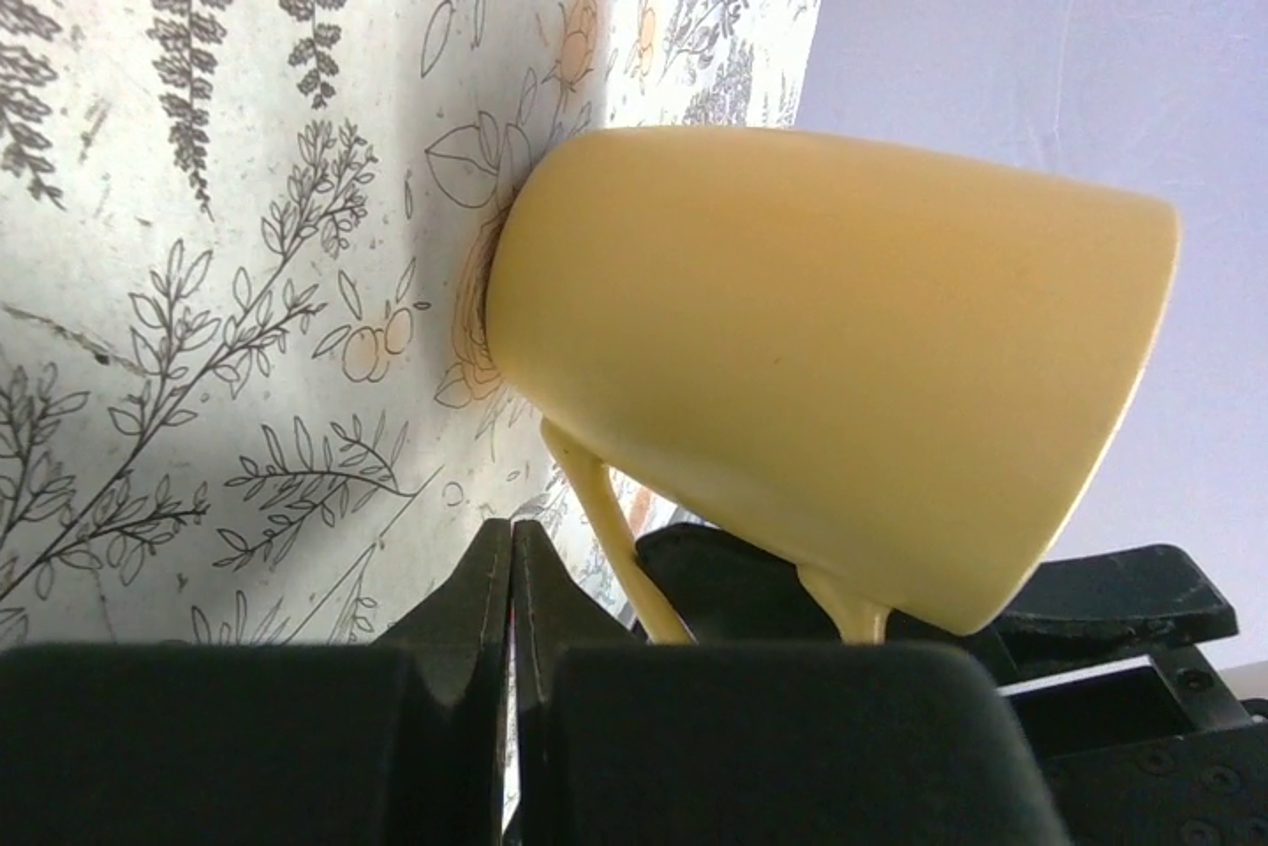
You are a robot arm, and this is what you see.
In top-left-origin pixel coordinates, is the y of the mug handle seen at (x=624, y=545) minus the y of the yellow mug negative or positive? positive
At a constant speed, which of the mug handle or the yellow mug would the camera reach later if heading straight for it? the mug handle
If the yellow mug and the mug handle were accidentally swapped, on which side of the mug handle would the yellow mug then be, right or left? left
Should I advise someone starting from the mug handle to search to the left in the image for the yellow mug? no
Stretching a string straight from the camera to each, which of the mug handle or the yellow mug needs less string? the yellow mug
